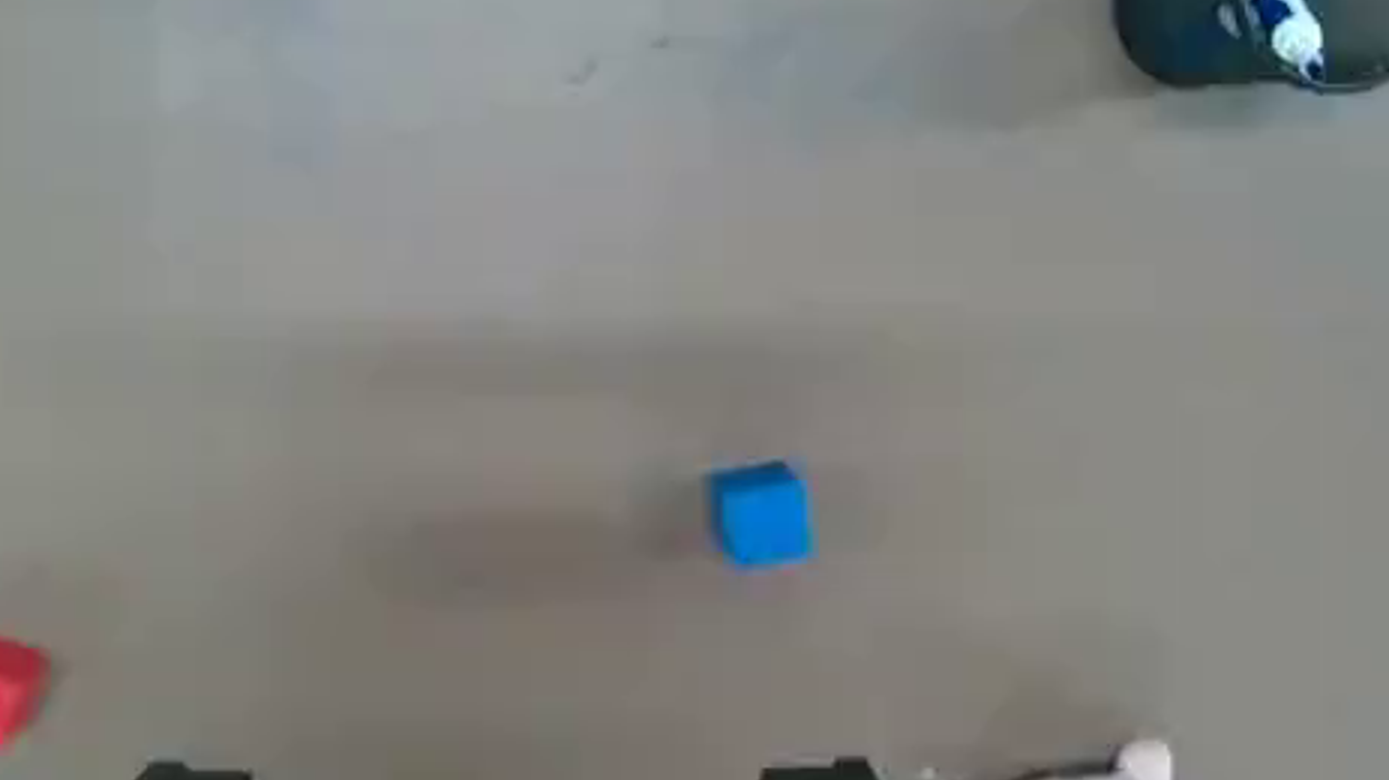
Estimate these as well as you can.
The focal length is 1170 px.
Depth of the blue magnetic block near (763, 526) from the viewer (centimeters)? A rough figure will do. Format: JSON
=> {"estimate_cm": 51}
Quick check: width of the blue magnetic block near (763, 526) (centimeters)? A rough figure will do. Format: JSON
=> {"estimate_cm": 4}
